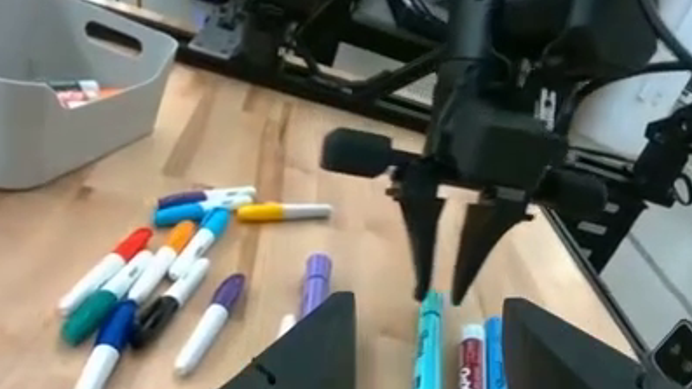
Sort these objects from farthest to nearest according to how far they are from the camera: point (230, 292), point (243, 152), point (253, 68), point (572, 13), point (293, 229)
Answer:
point (253, 68) → point (243, 152) → point (293, 229) → point (230, 292) → point (572, 13)

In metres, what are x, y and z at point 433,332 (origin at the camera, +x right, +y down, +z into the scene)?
(0.059, 0.094, 0.376)

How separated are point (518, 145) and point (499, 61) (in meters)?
0.06

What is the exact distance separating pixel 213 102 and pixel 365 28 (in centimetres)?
65.5

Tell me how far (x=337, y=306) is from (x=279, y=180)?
0.43m

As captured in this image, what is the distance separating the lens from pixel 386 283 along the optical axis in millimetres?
420

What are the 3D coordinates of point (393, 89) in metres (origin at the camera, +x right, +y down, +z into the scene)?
(0.070, -0.151, 0.827)

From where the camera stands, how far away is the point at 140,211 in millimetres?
418

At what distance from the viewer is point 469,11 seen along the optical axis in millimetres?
344

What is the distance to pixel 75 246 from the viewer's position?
14.40 inches

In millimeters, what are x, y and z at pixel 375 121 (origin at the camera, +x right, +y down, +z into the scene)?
(44, -104, 816)

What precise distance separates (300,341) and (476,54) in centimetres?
28.9

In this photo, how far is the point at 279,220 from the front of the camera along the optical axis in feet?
1.50

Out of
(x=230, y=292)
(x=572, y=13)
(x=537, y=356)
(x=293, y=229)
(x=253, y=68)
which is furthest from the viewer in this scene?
(x=253, y=68)

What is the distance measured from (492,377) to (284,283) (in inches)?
5.94

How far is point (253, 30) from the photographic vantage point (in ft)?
2.45

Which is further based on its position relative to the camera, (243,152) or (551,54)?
(243,152)

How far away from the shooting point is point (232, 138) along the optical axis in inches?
22.63

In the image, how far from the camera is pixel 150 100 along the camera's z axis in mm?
514

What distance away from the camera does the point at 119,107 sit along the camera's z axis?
47.0 cm

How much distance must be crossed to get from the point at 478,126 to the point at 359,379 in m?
0.16

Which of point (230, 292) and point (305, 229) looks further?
point (305, 229)

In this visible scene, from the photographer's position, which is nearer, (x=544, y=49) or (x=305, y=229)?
(x=544, y=49)
